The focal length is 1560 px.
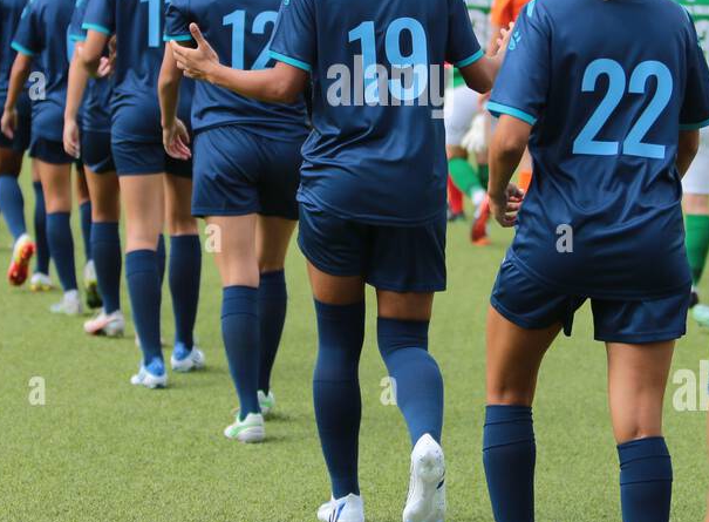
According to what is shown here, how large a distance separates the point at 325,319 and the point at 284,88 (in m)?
0.75

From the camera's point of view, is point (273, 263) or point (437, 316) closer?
point (273, 263)

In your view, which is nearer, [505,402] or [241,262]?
[505,402]

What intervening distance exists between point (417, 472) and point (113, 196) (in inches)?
145

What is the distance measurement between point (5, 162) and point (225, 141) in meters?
4.49

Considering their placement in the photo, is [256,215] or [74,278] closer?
[256,215]

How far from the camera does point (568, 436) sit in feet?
21.0

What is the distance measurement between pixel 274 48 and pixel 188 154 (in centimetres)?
173

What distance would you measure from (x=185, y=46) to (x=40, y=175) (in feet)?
13.0

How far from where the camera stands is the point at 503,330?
4.17 metres

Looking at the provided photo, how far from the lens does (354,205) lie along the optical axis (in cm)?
471

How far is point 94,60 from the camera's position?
23.1ft

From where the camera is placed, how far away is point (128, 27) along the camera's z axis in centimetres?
697

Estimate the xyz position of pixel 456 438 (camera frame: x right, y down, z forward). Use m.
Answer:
(0.41, 0.71, 6.38)

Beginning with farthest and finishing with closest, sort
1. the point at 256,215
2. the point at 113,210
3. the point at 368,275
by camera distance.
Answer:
the point at 113,210 > the point at 256,215 > the point at 368,275

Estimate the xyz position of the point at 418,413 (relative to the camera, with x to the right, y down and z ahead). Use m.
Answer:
(0.20, 0.46, 4.79)

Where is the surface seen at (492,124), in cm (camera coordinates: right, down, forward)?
(38, -37, 423)

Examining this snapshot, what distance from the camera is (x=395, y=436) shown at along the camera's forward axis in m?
6.42

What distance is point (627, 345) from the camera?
4103 mm

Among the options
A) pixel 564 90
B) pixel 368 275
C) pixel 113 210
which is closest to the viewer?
pixel 564 90

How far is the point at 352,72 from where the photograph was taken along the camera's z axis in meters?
4.70

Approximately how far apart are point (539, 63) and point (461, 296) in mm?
5758

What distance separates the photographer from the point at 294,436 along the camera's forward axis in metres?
6.38
